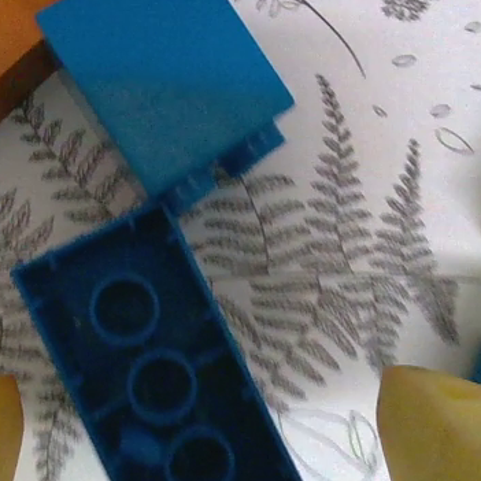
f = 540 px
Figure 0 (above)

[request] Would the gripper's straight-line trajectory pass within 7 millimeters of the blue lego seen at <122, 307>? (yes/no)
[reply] no
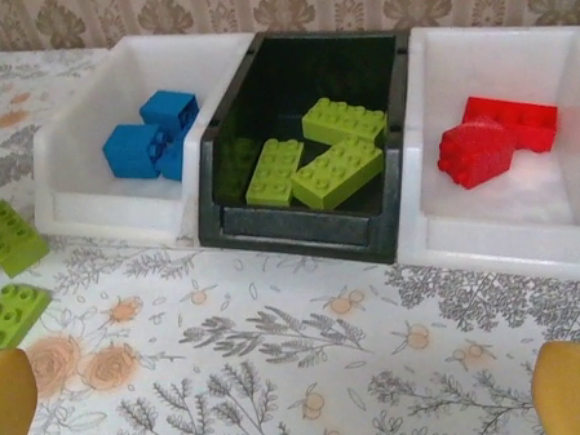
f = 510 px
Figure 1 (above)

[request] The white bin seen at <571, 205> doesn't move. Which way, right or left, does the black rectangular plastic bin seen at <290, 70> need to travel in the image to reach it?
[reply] right
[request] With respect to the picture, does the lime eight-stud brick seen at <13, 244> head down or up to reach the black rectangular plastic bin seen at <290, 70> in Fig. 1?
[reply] up
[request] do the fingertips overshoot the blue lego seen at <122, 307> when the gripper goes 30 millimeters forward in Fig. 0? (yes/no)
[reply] yes
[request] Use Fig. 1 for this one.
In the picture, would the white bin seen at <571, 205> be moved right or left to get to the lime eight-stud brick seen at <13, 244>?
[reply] left
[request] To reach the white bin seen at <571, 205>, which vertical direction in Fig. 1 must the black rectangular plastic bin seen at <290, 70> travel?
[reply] down
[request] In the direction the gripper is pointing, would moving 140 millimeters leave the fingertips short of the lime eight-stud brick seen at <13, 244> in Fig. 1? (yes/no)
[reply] yes
